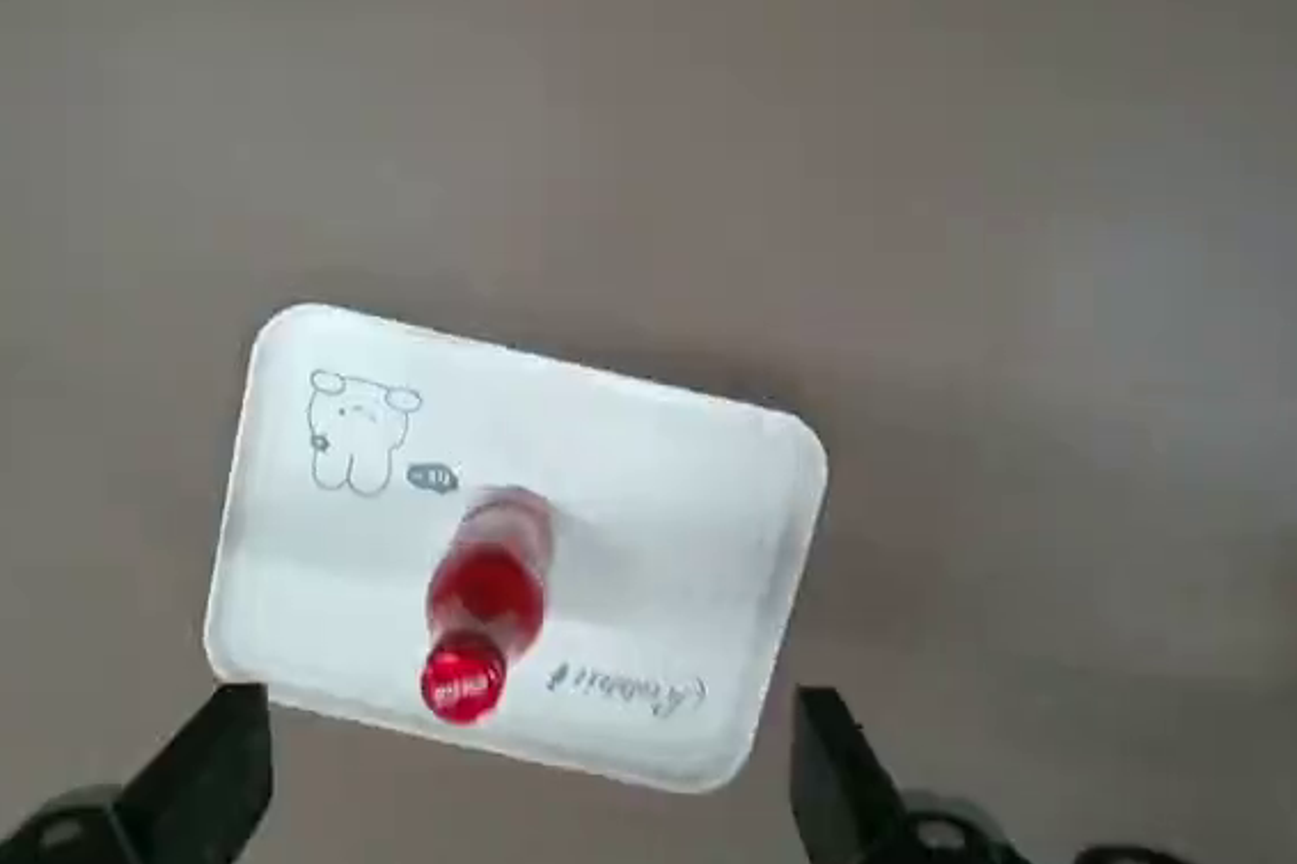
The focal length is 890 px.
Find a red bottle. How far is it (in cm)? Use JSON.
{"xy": [484, 594], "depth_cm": 34.5}
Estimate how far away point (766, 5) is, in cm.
44.6
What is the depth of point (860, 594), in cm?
49.1
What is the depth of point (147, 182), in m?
0.46
